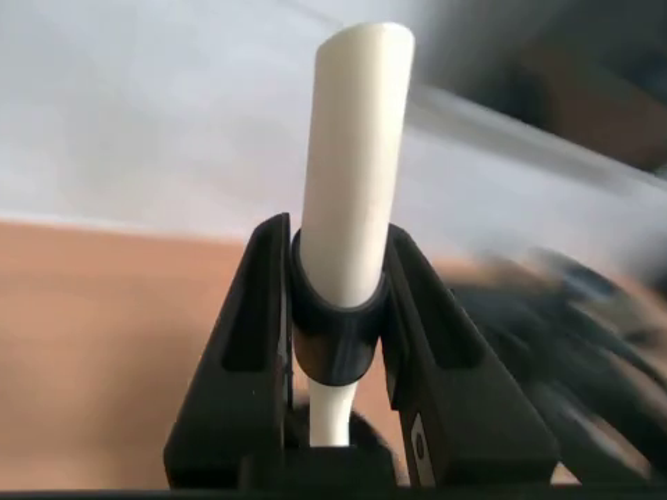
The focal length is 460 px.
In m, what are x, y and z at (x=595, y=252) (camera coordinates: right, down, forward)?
(0.814, 0.007, 1.470)

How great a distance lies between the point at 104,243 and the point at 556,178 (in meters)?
1.00

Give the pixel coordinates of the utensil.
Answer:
[361,125]

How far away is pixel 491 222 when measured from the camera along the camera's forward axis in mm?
1177

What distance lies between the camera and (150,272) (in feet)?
2.17

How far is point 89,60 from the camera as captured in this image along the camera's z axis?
1.722 feet

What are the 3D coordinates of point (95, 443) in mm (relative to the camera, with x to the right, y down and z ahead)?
(-246, 200, 440)

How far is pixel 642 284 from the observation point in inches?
63.07

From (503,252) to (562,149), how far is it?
43.4cm

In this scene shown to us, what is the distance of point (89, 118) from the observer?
1.880ft

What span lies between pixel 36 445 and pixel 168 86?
452mm

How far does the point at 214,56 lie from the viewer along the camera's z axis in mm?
587

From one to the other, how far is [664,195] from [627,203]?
106mm

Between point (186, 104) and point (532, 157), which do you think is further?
point (532, 157)

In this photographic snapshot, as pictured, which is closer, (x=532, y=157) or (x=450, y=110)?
(x=450, y=110)

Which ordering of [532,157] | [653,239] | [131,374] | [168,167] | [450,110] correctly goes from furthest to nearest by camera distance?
[653,239]
[532,157]
[450,110]
[168,167]
[131,374]

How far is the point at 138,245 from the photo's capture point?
69.1 cm

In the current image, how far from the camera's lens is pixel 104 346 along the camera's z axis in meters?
0.53
